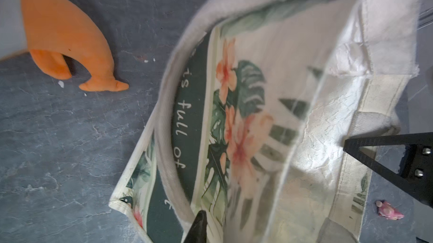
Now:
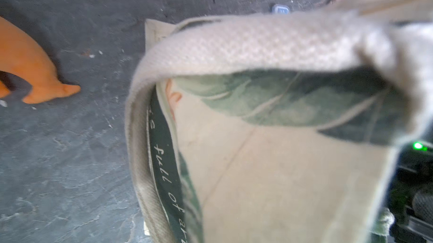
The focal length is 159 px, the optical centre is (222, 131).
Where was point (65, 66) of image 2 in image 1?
[121, 64]
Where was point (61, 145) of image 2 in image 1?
[98, 134]
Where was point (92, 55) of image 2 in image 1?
[146, 61]
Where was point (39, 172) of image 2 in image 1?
[72, 153]
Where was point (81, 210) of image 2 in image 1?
[97, 200]
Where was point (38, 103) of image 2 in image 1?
[90, 91]
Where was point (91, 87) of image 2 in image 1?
[138, 88]
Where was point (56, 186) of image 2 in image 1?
[83, 170]
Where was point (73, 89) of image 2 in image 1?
[123, 86]
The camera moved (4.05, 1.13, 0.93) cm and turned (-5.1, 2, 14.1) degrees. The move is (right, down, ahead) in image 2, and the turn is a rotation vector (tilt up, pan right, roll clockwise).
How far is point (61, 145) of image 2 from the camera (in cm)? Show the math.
Match in image 1: (98, 134)
Lens distortion: small
Corrected for the turn = (98, 134) rotated by (5.1, -2, -14.1) degrees = (93, 151)
Parallax in x = 93 − 61 = 32 px
Pixels from centre = 93 − 222 = -129 px
Depth = (focal length × move right − pixels from centre × move ahead) ÷ parallax = (159 × 4.05 − (-129) × 0.93) ÷ 32 = (643.95 − (-119.97)) ÷ 32 = 763.92 ÷ 32 = 23.9 cm
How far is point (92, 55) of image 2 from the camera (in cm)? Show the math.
Match in image 1: (146, 61)
Lens distortion: small, but non-square pixels can throw off triangulation
Estimated depth ≈ 26.1 cm
